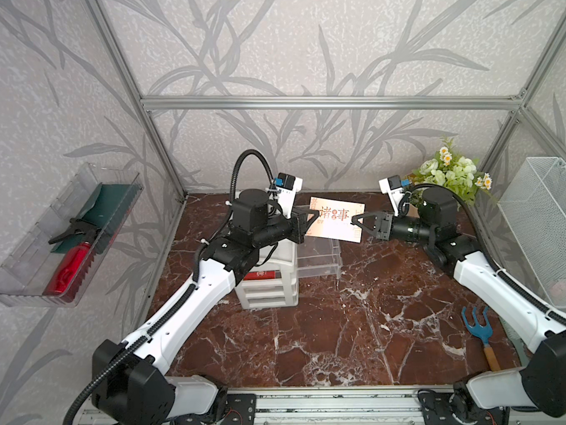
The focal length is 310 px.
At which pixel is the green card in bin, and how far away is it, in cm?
(115, 203), 69.8 cm
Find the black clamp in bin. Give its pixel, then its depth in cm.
(78, 227), 67.2 cm
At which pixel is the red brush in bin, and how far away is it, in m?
(71, 268), 0.598 m
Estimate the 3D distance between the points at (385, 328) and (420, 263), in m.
0.261
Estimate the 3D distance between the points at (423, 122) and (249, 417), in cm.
101.2
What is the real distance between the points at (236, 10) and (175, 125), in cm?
43.0
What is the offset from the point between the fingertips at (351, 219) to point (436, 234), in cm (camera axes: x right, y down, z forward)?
15.5, 3.0, -12.3
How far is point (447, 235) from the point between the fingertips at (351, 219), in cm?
21.5
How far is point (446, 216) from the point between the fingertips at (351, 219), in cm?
21.8
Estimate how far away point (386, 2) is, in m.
0.780
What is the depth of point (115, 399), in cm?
42.7
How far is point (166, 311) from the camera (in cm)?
45.9
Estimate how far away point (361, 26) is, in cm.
82.1
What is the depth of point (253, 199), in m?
0.566
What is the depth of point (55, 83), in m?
0.676
